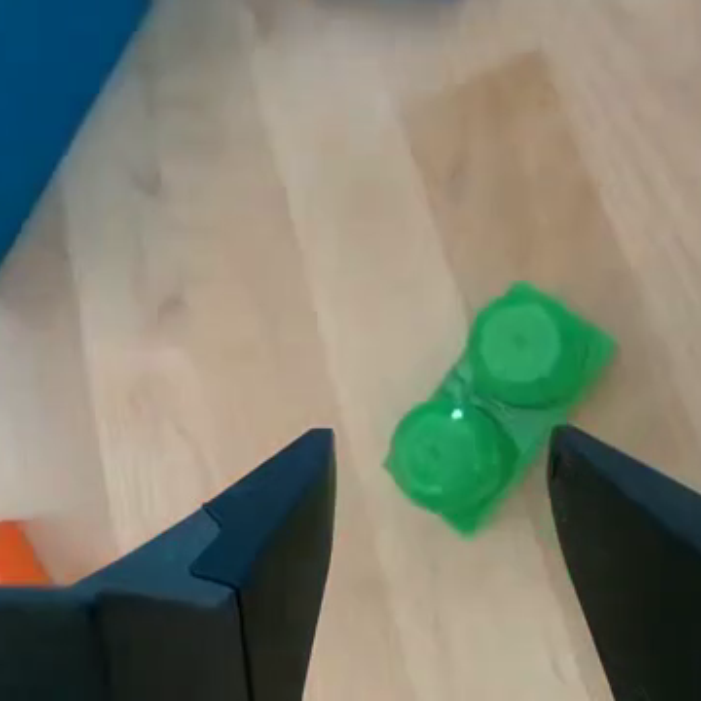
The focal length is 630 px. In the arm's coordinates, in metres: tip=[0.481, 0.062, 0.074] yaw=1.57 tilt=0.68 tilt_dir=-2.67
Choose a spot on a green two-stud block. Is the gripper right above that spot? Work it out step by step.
Green two-stud block: at (497, 398)
Where the gripper would land: (501, 480)
Error right in the picture ~ -0.001 m
Error up in the picture ~ 0.021 m
Picture right, in the arm's axes = (cos(yaw), sin(yaw)) = (cos(1.57), sin(1.57)) = (0.001, 1.000)
Picture up, in the arm's axes = (-sin(yaw), cos(yaw)) = (-1.000, 0.001)
Move = error right * picture right + error up * picture up = -0.001 * (0.001, 1.000) + 0.021 * (-1.000, 0.001) = (-0.021, -0.001) m
Goal = tip + move = (0.481, 0.062) + (-0.021, -0.001) = (0.460, 0.061) m
Distance to move = sqrt((-0.021)**2 + (-0.001)**2) = 0.021 m
Lined up (within 0.02 m)? 0.021 >= 0.02, so no
